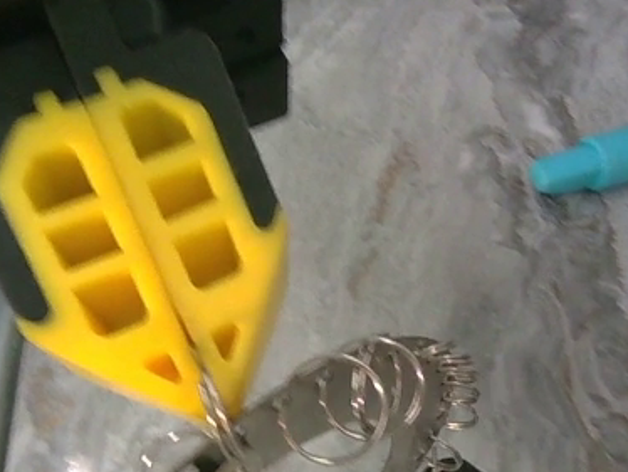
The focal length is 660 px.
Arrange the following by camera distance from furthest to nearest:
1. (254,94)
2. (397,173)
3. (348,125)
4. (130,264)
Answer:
1. (348,125)
2. (397,173)
3. (254,94)
4. (130,264)

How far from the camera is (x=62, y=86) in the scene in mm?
124

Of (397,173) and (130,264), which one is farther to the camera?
(397,173)

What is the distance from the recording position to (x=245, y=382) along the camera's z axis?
122 millimetres

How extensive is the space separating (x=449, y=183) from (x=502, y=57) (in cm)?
13.8

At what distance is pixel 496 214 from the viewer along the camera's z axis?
0.376 metres

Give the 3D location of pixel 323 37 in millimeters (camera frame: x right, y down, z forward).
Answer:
(7, -146, 494)

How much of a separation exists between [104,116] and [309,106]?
0.334 metres

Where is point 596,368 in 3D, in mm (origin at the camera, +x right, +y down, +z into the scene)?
(138, 65, 308)

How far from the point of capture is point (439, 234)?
36.7 cm

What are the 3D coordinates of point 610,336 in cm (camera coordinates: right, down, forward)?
(14.9, 5.1, 31.9)

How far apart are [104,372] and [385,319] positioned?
0.228 meters

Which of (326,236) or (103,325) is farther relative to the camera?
(326,236)

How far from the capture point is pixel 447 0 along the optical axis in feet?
1.721

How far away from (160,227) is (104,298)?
1.7cm

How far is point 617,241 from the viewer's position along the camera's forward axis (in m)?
0.360

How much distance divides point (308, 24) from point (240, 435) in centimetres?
42.7

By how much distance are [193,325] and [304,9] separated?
445 millimetres

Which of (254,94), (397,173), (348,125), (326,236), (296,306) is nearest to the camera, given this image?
(254,94)

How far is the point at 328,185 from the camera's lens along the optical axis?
0.395 metres

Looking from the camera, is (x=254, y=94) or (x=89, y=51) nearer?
(x=89, y=51)

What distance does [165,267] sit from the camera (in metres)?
0.119

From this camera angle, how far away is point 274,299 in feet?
0.416
